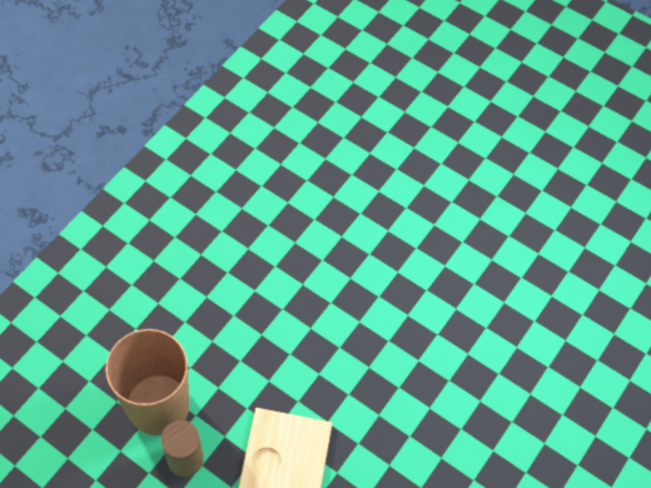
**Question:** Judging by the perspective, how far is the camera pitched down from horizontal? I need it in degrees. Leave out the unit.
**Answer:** 61

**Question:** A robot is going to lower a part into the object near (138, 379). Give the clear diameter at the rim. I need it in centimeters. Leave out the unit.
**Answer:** 8.7

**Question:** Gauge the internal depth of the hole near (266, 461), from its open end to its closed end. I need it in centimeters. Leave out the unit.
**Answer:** 0.6

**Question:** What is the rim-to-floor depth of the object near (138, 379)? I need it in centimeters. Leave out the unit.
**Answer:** 12.4

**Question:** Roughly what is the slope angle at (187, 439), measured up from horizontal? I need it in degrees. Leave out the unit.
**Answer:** 0

